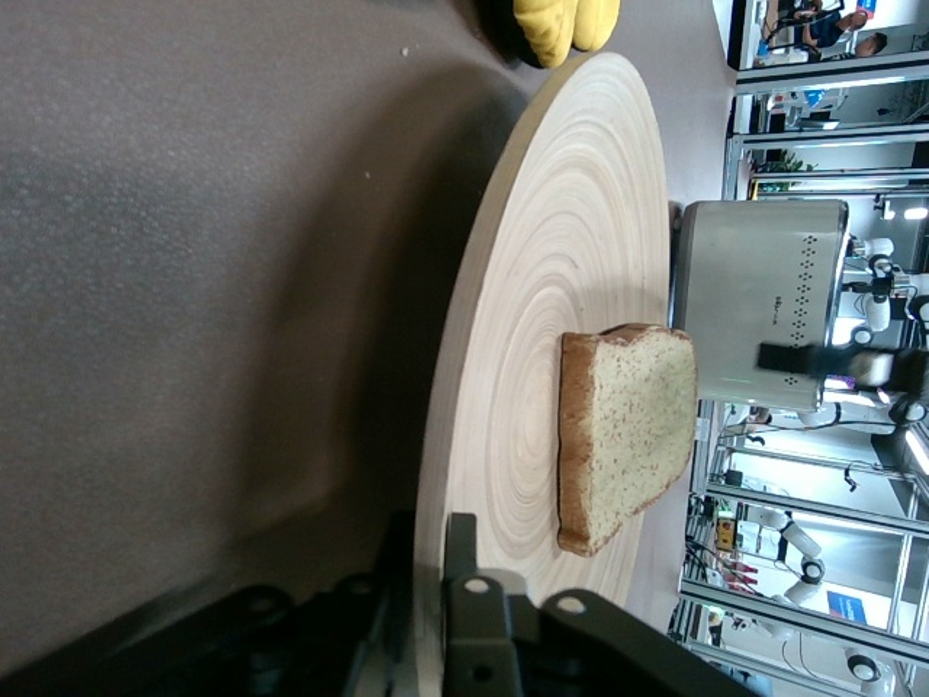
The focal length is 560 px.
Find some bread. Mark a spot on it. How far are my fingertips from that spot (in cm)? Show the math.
Where the fingertips would meet: at (433, 567), depth ~ 16.4 cm
Bread: at (627, 400), depth ~ 29.5 cm
Ahead = object depth - fingertip depth = 29.5 - 16.4 = 13.1 cm
Right of the fingertips ~ 9.3 cm
Down from the fingertips ~ -3.9 cm
Distance = sqrt(ahead**2 + right**2 + down**2) = sqrt(13.1**2 + 9.3**2 + (-3.9)**2) = 16.5 cm
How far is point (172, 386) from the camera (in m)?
0.110
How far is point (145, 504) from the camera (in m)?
0.108
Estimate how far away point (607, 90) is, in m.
0.216
